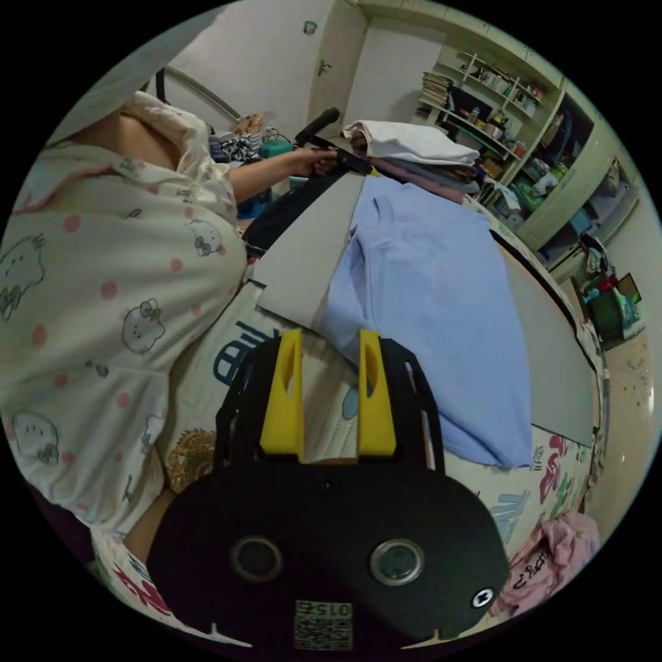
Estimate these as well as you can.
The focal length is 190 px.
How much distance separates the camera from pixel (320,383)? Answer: 30.5 cm
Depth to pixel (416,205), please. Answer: 57.5 cm
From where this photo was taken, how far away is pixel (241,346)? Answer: 31.0 cm
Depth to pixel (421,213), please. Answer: 55.4 cm
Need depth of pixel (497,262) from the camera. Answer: 53.8 cm
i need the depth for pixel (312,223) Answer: 43.5 cm
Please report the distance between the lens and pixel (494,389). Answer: 34.0 cm
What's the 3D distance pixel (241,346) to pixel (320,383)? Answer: 14.5 cm
